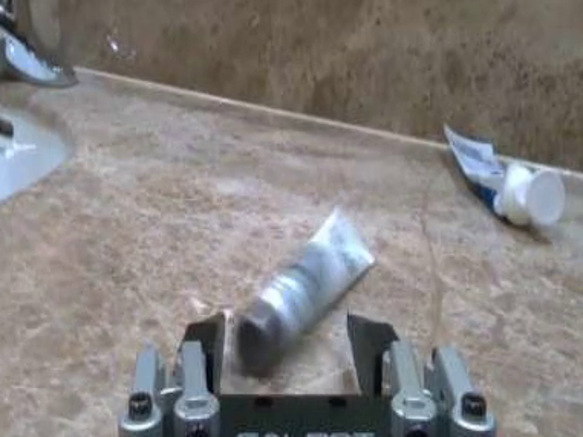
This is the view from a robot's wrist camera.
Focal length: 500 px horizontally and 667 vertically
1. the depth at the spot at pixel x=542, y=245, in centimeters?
34.2
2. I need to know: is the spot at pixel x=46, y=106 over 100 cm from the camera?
nope
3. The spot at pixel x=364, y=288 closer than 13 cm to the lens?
nope
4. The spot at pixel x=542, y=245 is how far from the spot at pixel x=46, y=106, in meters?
0.472
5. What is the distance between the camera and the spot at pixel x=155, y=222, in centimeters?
32.1
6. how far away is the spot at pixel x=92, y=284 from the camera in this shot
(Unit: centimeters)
26.1
